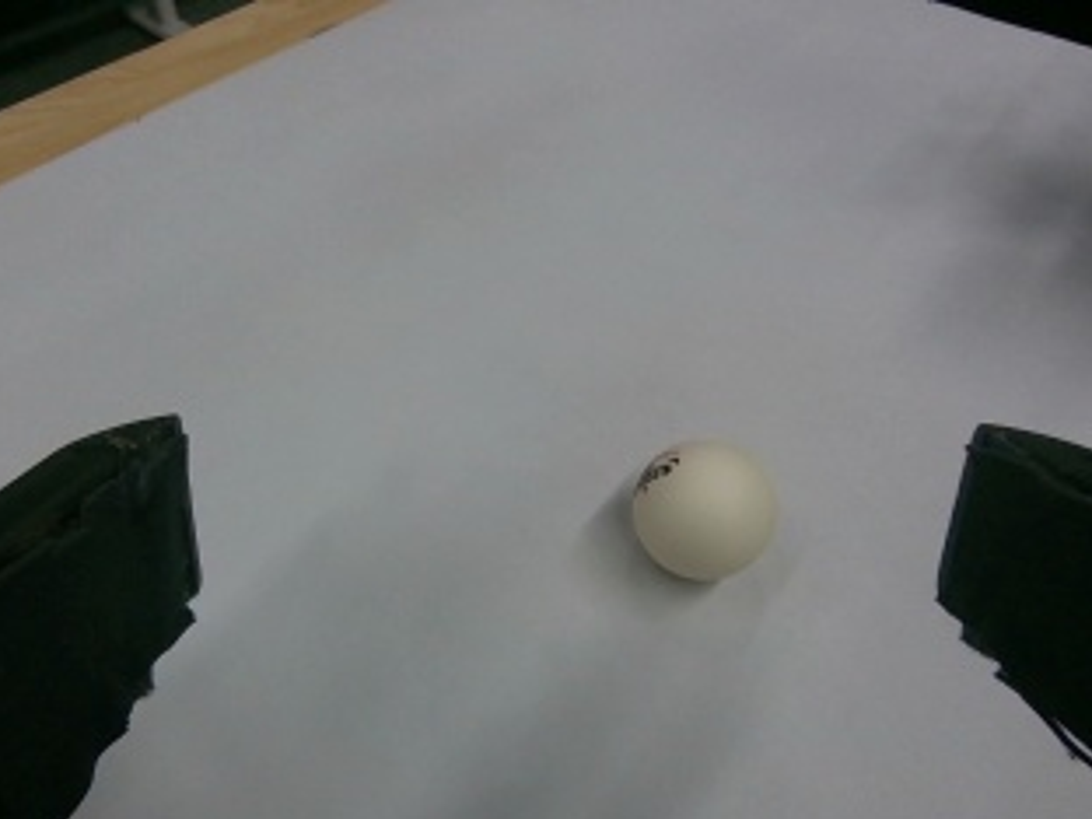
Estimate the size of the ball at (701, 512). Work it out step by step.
True span ≈ 3.9 cm
Endpoints: (631, 512), (775, 512)
Span in the image = 775 - 631 = 144 px
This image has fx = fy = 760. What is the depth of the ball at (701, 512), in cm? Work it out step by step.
Distance = focal length × true span / span in the image = 760 × 3.9 / 144 = 20.6 cm
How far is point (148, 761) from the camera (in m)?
0.193
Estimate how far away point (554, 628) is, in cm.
21.8
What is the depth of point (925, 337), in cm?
29.5
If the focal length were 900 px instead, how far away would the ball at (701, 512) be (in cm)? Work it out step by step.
Distance = focal length × true span / span in the image = 900 × 3.9 / 144 = 24.4 cm
